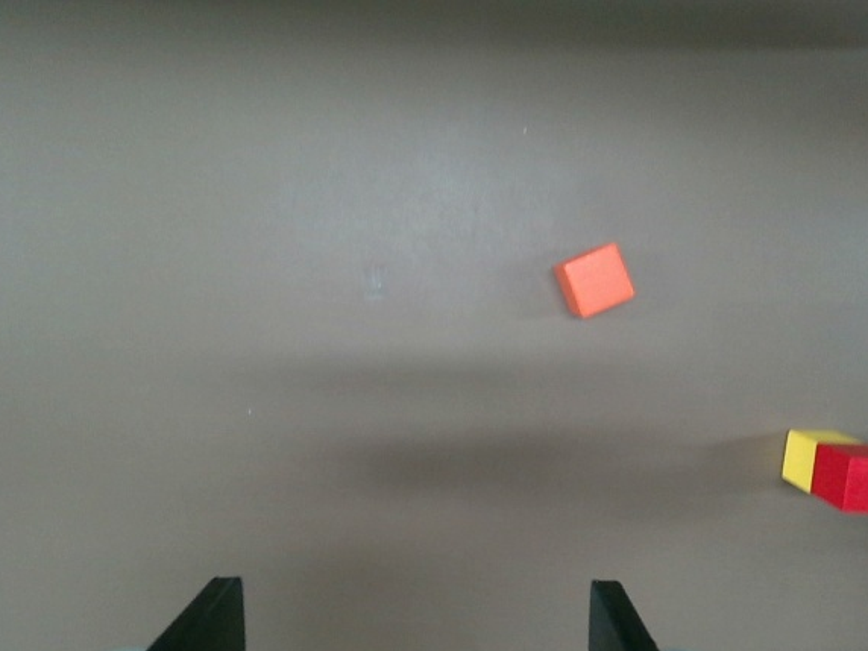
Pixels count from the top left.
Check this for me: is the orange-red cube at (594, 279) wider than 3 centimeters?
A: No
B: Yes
B
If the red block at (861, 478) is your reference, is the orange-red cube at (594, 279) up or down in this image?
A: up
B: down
A
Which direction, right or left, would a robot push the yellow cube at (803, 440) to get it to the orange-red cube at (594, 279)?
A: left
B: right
A
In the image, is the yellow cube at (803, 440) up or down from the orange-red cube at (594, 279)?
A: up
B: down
B
